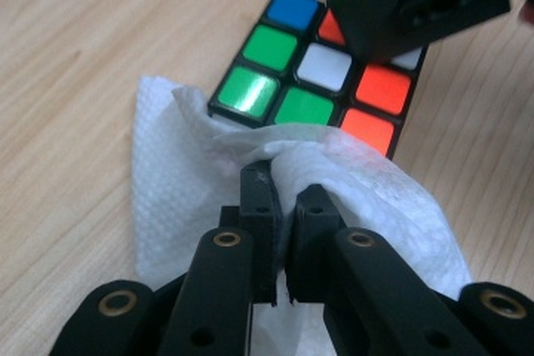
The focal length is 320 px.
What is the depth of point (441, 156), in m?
0.151
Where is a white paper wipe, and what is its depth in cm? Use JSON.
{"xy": [193, 149], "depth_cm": 12.5}
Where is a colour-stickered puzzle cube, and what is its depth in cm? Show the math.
Position in the image: (295, 80)
Opposite edges: (240, 50), (409, 102)
Size in the image = √((409 - 240)² + (102 - 50)²) = 177 px
Real size ≈ 5.5 cm
Distance = focal length × real size / size in the image = 320 × 5.5 / 177 = 9.9 cm
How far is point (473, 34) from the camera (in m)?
0.177
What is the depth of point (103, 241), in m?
0.138
